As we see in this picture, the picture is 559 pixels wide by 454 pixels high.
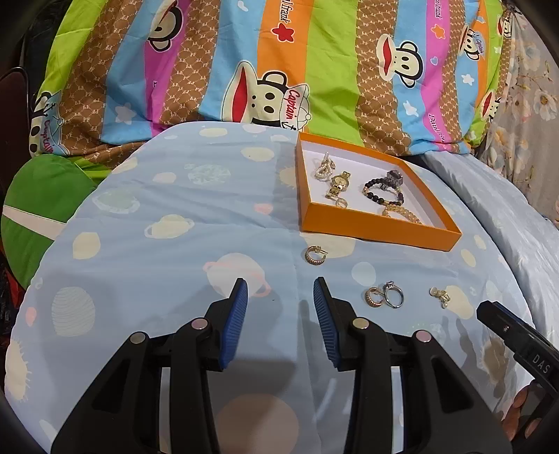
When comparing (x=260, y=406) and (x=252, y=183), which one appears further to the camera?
(x=252, y=183)

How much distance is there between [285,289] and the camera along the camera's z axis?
0.504 ft

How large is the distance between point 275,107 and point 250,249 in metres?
0.407

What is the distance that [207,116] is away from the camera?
1.417ft

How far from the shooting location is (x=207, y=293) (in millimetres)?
140

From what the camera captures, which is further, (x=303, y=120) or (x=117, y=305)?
(x=303, y=120)

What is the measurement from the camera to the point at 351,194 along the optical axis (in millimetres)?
267

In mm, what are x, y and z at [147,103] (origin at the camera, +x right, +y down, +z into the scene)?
(-343, -320, 413)

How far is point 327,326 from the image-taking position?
88 mm

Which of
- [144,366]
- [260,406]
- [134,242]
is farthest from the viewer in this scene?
[134,242]

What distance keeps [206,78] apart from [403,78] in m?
0.594

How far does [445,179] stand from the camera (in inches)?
16.35

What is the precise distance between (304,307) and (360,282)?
5.6 cm

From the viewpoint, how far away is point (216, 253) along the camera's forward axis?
0.546 feet

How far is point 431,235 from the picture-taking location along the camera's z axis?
19.8 centimetres

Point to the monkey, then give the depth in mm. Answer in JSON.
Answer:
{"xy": [265, 101], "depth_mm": 432}

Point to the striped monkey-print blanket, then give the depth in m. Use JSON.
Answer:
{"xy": [314, 70], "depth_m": 0.440}

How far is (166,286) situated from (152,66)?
1.926ft

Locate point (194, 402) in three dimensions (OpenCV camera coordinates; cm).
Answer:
(-2.3, 4.8, 4.1)
